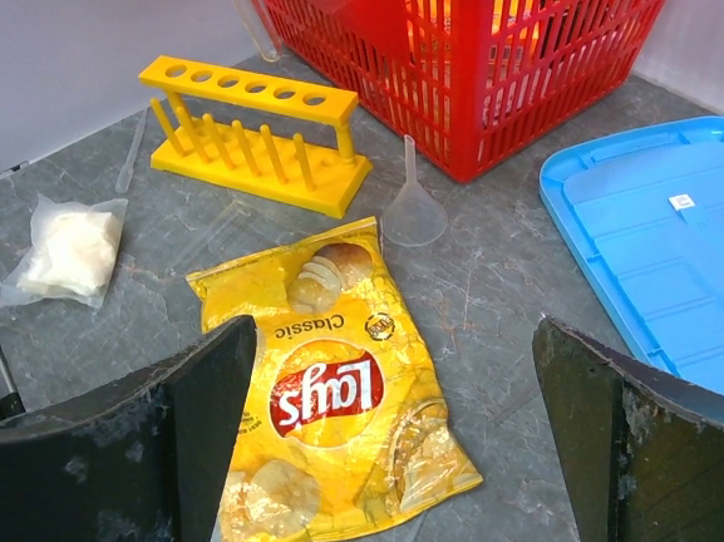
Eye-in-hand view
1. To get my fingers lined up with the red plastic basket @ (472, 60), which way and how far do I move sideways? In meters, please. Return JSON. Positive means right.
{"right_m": 0.059}
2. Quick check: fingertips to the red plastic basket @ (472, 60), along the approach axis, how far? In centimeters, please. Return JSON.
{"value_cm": 26.3}
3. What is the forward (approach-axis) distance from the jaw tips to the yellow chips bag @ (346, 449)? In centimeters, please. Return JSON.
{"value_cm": 4.0}
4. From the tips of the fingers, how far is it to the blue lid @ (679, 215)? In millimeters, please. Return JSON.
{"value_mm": 401}
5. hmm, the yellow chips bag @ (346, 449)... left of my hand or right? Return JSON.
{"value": "left"}
